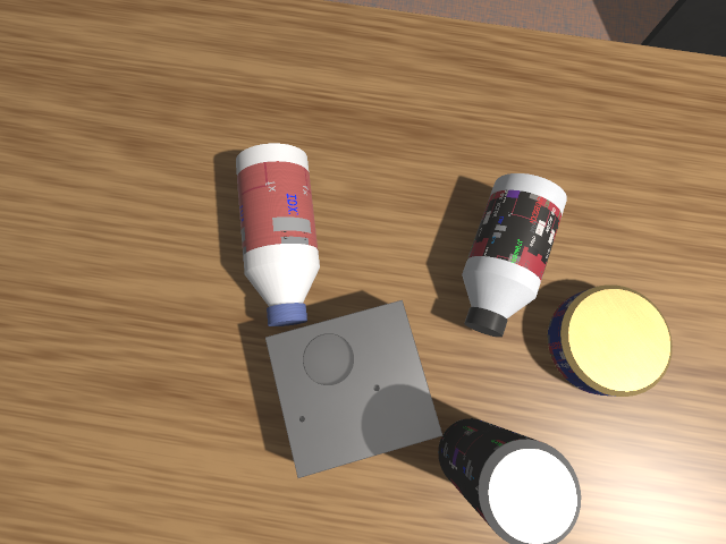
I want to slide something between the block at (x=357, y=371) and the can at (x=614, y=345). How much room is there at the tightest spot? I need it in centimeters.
11
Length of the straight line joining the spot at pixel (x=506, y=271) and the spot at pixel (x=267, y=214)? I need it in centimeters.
18
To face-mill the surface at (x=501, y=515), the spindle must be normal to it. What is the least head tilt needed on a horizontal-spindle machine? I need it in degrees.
89
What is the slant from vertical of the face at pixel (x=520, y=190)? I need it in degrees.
64
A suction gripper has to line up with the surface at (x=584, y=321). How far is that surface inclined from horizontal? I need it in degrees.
0
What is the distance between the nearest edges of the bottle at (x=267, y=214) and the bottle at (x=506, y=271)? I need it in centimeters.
11
